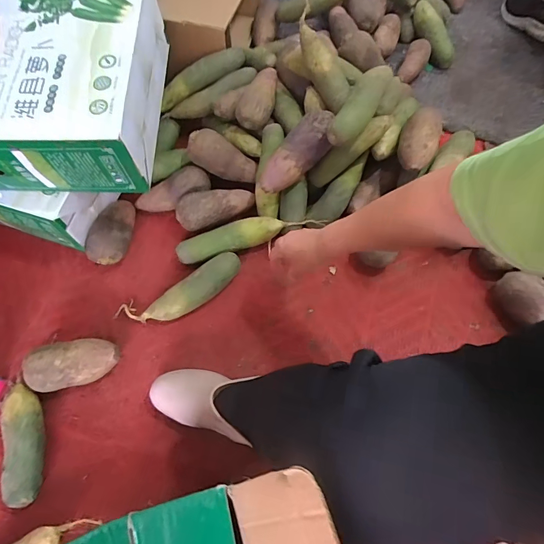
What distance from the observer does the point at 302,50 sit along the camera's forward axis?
756mm

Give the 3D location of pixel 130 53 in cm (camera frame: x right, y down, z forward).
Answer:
(-21.5, -33.2, 57.0)

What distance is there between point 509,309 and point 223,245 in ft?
1.76

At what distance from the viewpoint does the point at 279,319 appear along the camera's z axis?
2.320ft

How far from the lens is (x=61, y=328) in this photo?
0.69m

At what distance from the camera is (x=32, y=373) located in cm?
59.4

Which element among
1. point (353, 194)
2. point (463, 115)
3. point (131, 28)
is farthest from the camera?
point (463, 115)

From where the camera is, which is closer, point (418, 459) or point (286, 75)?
point (418, 459)

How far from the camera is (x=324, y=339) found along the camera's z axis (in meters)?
0.69

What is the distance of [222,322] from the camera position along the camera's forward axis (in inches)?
27.41

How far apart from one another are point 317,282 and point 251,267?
13.4cm

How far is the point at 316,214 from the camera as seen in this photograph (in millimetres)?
745

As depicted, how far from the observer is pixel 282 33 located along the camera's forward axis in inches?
43.93

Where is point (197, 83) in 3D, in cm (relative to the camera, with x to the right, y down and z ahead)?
(-17.0, -43.1, 85.8)

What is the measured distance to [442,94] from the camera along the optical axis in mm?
985

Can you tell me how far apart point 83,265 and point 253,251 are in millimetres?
335

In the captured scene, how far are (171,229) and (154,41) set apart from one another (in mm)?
339

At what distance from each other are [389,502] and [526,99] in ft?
3.71

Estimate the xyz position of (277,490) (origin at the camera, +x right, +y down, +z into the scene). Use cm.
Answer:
(0.3, 12.6, 21.6)

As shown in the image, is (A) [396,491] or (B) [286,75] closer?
(A) [396,491]

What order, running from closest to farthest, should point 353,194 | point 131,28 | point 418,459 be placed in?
point 418,459 → point 131,28 → point 353,194

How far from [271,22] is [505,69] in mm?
670

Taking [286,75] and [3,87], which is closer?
[3,87]
